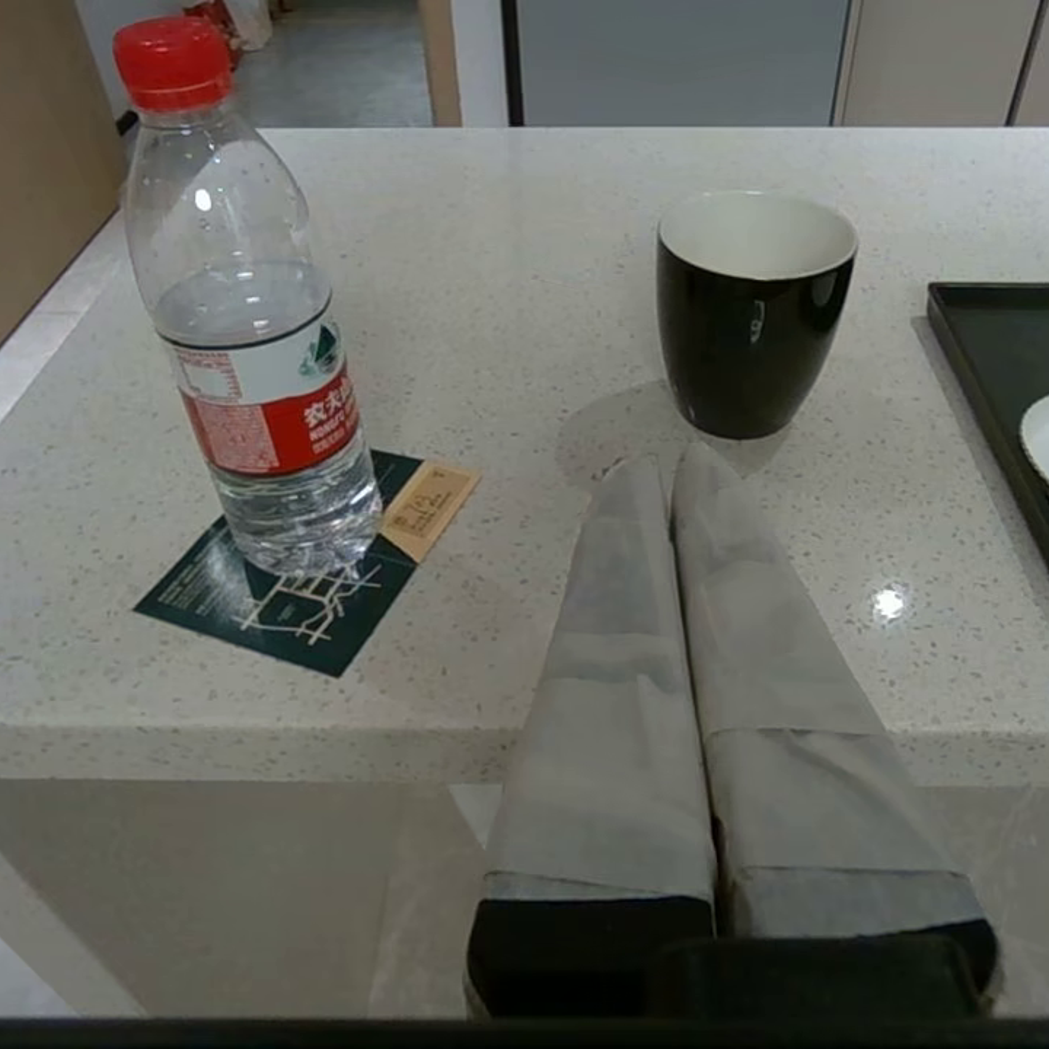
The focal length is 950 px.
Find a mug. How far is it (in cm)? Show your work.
Position in the image: (756, 249)
Edges: (757, 193), (757, 436)
Apparent size = 436 − 193 = 243 px
Physical size ≈ 11.9 cm
Distance from the camera = focal length × physical size / apparent size = 950 × 11.9 / 243 = 46.5 cm
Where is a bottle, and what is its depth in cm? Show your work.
Position in the image: (232, 281)
Edges: (153, 323), (324, 273)
Apparent size = √((324 − 153)² + (323 − 273)²) = 178 px
Physical size ≈ 5.9 cm
Distance from the camera = focal length × physical size / apparent size = 950 × 5.9 / 178 = 31.5 cm
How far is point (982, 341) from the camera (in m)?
0.530
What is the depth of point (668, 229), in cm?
44.6
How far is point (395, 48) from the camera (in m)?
3.361
